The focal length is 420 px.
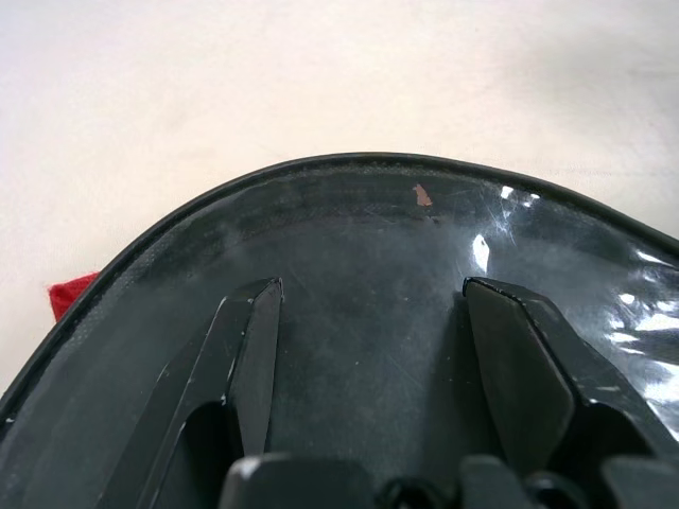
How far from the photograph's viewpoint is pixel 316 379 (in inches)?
3.95

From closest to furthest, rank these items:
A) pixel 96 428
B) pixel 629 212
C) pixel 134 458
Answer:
pixel 134 458 → pixel 96 428 → pixel 629 212

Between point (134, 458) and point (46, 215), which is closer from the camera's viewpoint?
point (134, 458)

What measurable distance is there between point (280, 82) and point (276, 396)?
15.4cm

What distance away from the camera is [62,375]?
102mm

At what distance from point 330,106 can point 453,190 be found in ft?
0.26

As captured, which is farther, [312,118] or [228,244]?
[312,118]

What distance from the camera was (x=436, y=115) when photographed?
6.85 inches

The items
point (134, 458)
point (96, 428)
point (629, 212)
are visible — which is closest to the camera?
point (134, 458)

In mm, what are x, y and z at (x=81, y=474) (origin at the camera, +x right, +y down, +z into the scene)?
(-56, 47, 90)

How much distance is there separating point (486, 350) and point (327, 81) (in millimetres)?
151

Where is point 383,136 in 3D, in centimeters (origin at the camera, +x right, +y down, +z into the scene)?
(1.8, -4.8, 16.8)

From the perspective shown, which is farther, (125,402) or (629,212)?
(629,212)

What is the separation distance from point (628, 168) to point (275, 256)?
128mm

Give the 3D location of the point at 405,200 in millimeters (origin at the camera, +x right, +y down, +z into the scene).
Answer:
(20, -17, 130)

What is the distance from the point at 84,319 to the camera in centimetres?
11.0

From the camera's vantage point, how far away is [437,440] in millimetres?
92

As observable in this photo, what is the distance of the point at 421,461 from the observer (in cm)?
9.0

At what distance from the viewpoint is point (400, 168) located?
0.14m

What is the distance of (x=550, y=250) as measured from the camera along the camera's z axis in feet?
0.38

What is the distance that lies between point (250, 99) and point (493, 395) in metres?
0.16

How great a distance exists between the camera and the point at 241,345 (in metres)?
0.07

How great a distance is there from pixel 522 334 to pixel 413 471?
3.9cm
